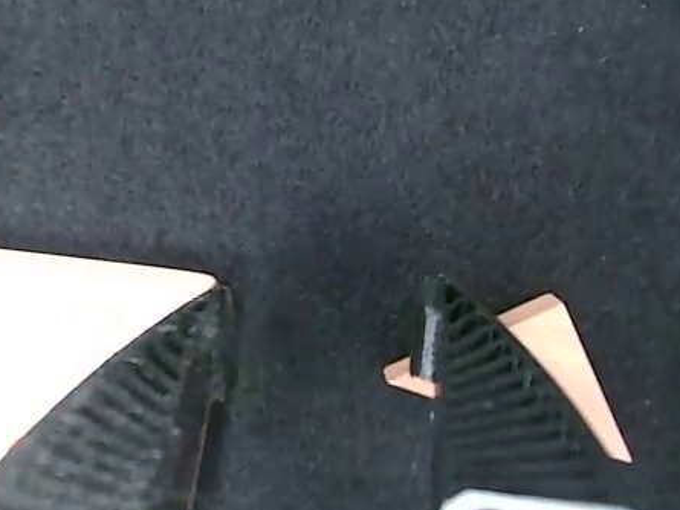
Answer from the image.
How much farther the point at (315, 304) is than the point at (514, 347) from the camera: 2.1 centimetres.
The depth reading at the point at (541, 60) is 13.0 centimetres.
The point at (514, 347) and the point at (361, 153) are 4.4 centimetres apart.
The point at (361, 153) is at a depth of 13.1 centimetres.
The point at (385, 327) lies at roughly 13.7 centimetres from the camera.
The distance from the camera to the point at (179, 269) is 13.2 centimetres.
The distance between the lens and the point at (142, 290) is 12.8 centimetres.
